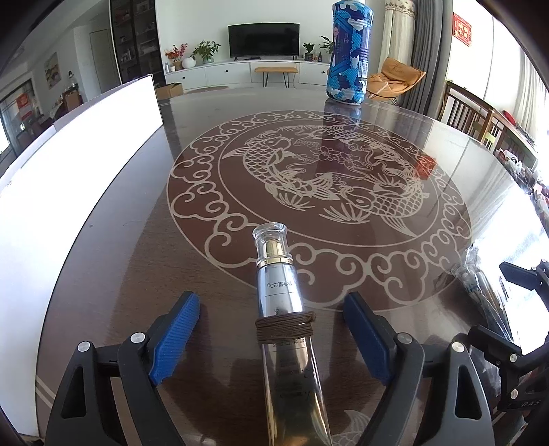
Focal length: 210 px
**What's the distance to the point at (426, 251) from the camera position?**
14.2 centimetres

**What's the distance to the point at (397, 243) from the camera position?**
14.8 centimetres

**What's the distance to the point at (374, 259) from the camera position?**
14.0 centimetres

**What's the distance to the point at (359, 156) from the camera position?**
22.5 centimetres

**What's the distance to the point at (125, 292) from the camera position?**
12.4 centimetres

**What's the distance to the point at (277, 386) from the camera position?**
8.1 centimetres

